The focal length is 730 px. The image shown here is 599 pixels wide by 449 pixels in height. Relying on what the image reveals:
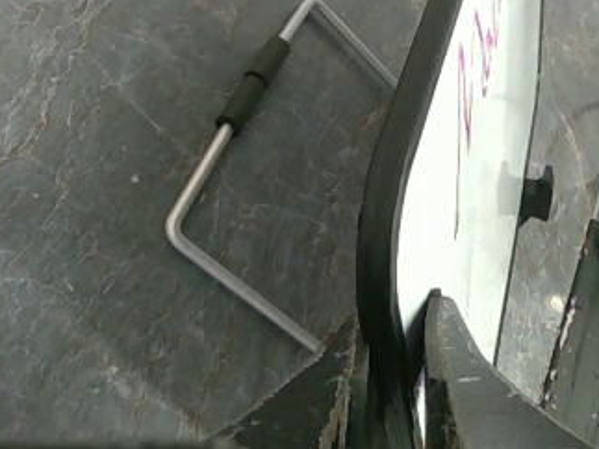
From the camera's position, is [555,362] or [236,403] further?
[555,362]

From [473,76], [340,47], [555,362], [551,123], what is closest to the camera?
[473,76]

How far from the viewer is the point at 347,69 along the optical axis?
0.346 meters

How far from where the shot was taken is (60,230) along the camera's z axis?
229 millimetres

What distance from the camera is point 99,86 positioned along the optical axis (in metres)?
0.254

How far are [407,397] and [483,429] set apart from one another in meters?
0.037

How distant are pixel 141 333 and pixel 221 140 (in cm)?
8.0

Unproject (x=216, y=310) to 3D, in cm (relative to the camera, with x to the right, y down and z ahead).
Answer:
(-2.7, 2.9, 25.5)

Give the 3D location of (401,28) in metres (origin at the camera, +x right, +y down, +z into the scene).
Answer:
(0.055, -0.105, 0.387)

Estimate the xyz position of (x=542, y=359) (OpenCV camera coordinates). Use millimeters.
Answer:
(131, 73, 378)

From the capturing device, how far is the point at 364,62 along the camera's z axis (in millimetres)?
355

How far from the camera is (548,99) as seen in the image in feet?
1.579

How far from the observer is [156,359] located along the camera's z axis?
0.772 feet

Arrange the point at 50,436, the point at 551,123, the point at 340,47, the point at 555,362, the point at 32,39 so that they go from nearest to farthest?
the point at 50,436 → the point at 32,39 → the point at 340,47 → the point at 555,362 → the point at 551,123

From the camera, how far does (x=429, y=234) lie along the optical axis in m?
0.126

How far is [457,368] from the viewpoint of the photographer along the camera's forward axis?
0.333 feet

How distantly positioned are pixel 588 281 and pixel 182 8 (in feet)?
0.968

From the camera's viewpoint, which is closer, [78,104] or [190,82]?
[78,104]

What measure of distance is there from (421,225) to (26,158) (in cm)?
15.0

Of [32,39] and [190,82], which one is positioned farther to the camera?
[190,82]

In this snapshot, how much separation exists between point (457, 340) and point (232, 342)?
0.151 meters

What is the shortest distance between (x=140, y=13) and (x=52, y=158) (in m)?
0.071

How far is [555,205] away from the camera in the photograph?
1.455 feet
